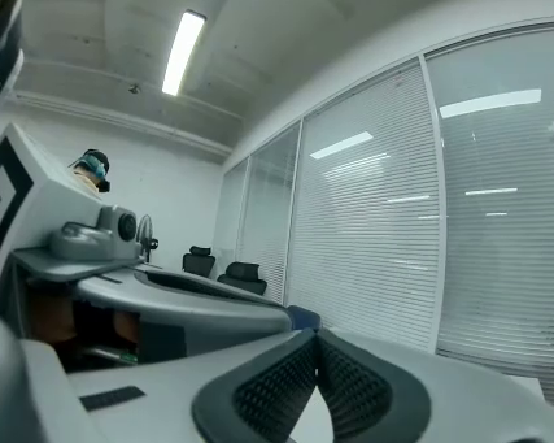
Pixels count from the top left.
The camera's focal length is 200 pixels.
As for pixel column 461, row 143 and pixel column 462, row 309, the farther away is pixel column 461, row 143.
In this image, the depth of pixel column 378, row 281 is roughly 85.3 cm.
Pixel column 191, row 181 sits 351.8 cm from the camera.
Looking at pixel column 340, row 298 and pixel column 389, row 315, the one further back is pixel column 340, row 298.
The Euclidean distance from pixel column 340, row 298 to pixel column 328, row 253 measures 28.4 cm.
